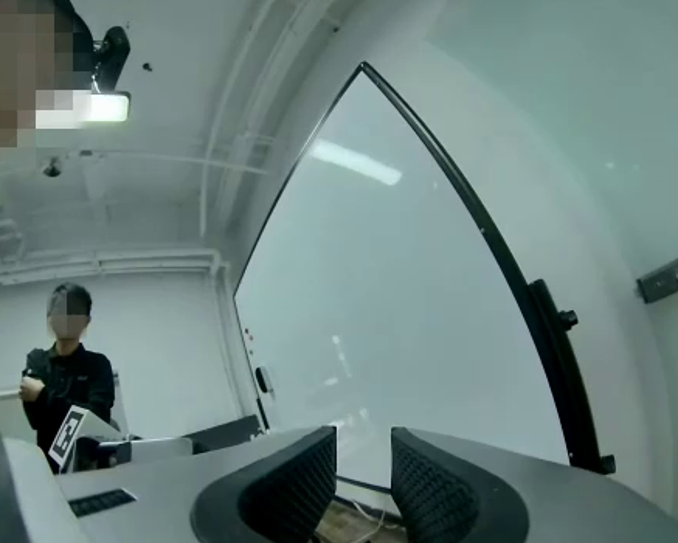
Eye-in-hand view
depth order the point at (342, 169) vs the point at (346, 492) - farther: The point at (346, 492)
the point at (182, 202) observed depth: 2.8 metres
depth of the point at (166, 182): 2.5 metres
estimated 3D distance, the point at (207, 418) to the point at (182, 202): 2.6 metres
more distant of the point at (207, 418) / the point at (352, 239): The point at (207, 418)
